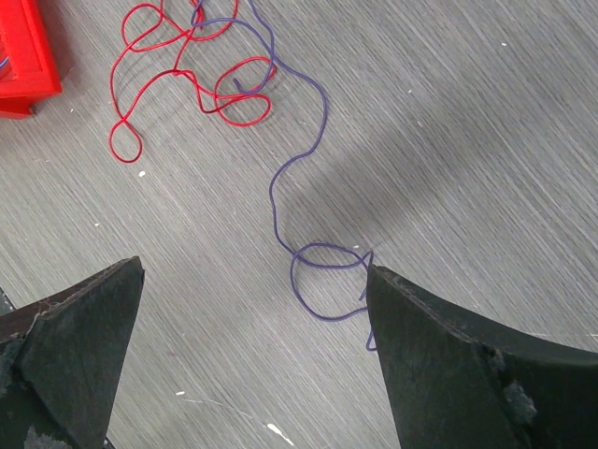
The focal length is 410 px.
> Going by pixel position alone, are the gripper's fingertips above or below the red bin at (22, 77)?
The gripper's fingertips appear below the red bin at (22, 77) in the photo.
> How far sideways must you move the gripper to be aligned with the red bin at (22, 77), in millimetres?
To line the gripper up with the red bin at (22, 77), it needs to move 166 millimetres left.
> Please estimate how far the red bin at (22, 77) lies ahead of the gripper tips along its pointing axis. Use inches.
The gripper's remaining advance to be level with the red bin at (22, 77) is 7.1 inches.
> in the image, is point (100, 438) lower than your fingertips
Yes.
